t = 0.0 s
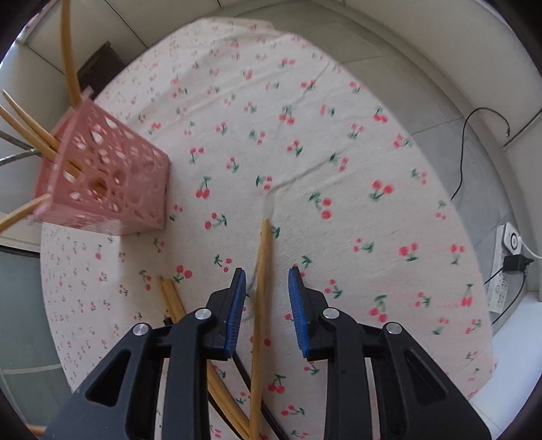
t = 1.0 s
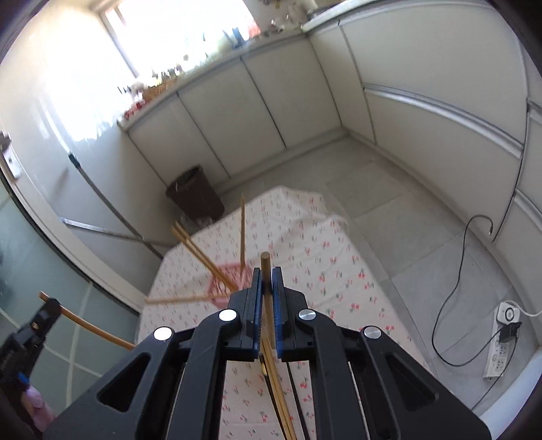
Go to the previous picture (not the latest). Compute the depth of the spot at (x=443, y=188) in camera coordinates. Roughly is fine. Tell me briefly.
The depth is 110 mm.
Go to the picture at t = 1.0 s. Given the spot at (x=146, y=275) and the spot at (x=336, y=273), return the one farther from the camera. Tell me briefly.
The spot at (x=146, y=275) sits farther back.
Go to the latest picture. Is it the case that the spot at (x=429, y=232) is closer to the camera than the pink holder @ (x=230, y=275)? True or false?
false
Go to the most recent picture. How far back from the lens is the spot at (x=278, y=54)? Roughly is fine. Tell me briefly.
The spot at (x=278, y=54) sits about 862 mm away.
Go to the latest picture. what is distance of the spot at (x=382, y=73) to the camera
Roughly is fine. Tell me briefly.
The camera is 518 mm from the spot at (x=382, y=73).
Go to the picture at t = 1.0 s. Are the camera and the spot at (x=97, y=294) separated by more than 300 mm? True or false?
true
